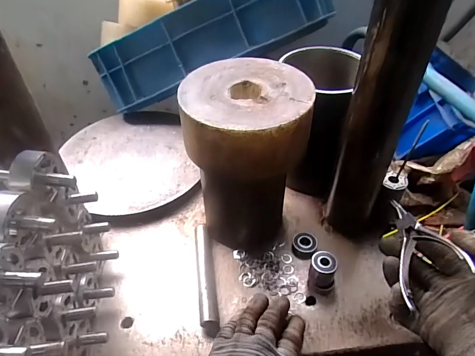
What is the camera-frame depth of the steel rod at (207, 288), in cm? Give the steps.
Edges: (200, 224), (211, 338)
Physical size across the view ≈ 14.8 cm
Size in pixels = √((211 − 200)² + (338 − 224)²) = 115 px
Focal length ≈ 360 px
Depth = focal length × physical size ÷ size in pixels = 360 × 14.8 ÷ 115 = 46.3 cm
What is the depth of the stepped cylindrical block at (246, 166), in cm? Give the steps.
Edges: (248, 57), (248, 251)
Physical size across the view ≈ 25.0 cm
Size in pixels = 251 − 57 = 194 px
Depth = focal length × physical size ÷ size in pixels = 360 × 25.0 ÷ 194 = 46.4 cm
